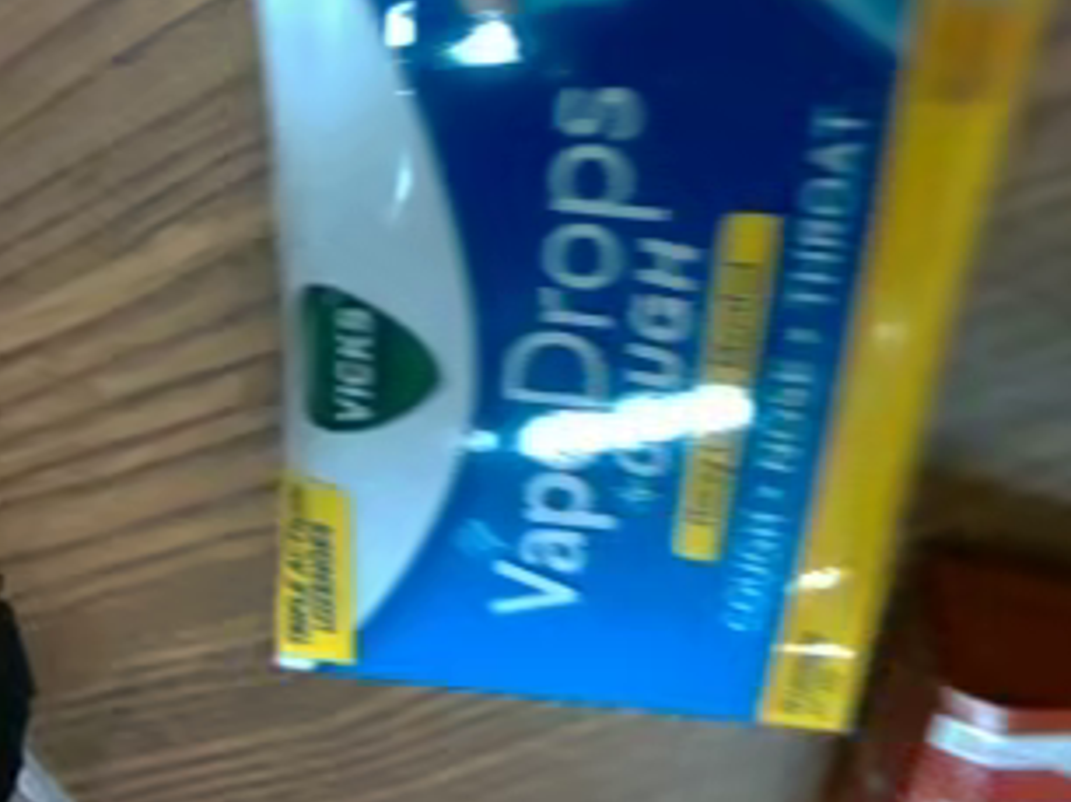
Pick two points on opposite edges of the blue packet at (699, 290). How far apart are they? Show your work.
Real span ≈ 7.5 cm
Edge pixels: (283, 246), (951, 318)
Apparent span = sqrt((951 - 283)^2 + (318 - 246)^2) = 672 px
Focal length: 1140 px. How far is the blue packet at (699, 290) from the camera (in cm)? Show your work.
Distance = focal length * real span / apparent span = 1140 * 7.5 / 672 = 12.7 cm
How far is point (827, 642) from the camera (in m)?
0.150
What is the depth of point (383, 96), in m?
0.120
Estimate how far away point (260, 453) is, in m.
0.183
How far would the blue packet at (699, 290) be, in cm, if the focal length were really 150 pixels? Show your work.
Distance = focal length * real span / apparent span = 150 * 7.5 / 672 = 1.7 cm
